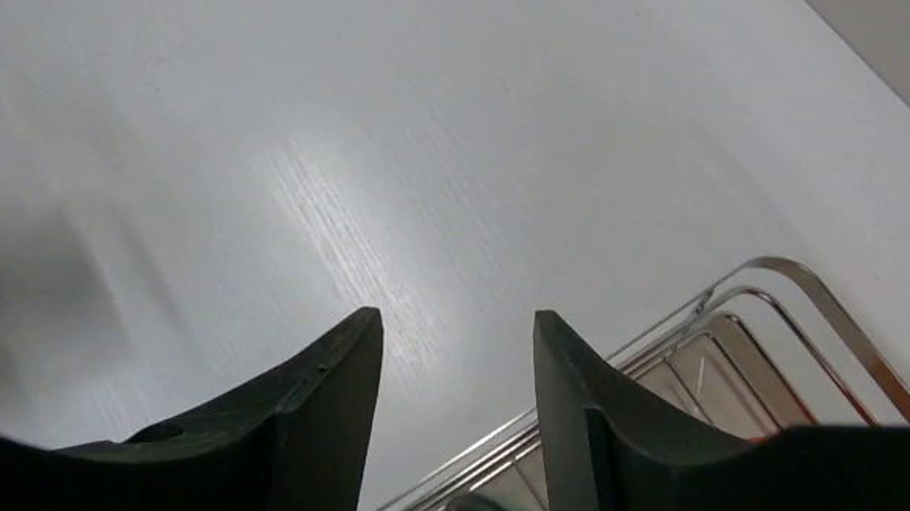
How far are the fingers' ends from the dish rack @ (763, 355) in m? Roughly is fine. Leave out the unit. 0.25
